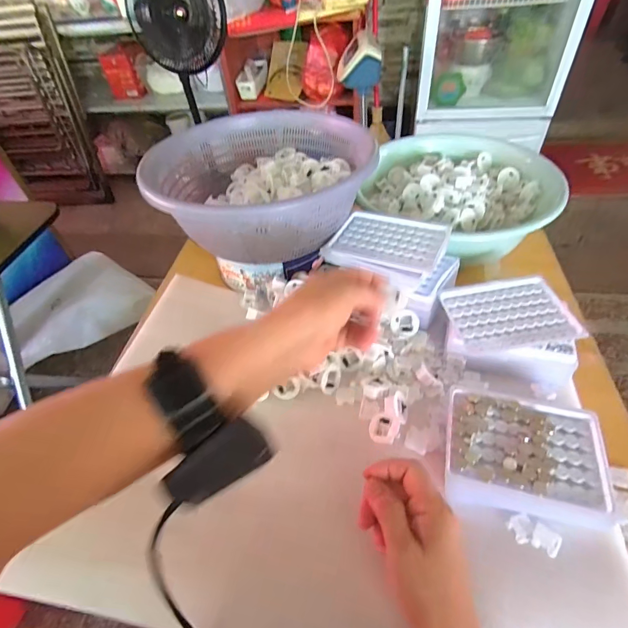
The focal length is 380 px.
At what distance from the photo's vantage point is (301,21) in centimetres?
153.7

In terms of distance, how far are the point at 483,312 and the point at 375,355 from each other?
0.435ft

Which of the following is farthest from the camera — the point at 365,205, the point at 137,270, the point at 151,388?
the point at 137,270

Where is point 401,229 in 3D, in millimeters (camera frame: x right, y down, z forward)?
(110, -107, 479)

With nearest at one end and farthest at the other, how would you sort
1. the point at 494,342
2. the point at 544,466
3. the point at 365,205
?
1. the point at 544,466
2. the point at 494,342
3. the point at 365,205

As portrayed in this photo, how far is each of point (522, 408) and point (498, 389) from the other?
0.226 feet

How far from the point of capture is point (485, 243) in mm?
519

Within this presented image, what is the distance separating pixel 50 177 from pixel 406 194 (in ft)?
7.749

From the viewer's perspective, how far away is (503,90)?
68.74 inches

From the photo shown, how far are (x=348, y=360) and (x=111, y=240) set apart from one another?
200.4 cm

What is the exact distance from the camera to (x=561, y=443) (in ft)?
1.109

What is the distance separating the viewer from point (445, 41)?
1.700 meters

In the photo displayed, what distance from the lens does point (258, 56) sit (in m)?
1.995

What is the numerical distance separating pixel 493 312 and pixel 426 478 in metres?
0.220

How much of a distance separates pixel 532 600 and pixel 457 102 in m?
1.976

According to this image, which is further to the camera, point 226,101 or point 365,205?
point 226,101

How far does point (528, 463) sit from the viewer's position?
1.066 feet

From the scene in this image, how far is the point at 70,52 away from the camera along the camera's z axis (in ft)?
6.923

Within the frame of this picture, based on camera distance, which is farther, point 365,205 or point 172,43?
point 172,43

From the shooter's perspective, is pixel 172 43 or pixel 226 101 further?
pixel 226 101

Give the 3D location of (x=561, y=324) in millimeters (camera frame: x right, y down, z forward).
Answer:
(269, 11, 414)

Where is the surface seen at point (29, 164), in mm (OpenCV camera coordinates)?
(-1528, -805, 2046)

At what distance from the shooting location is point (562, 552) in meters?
0.313
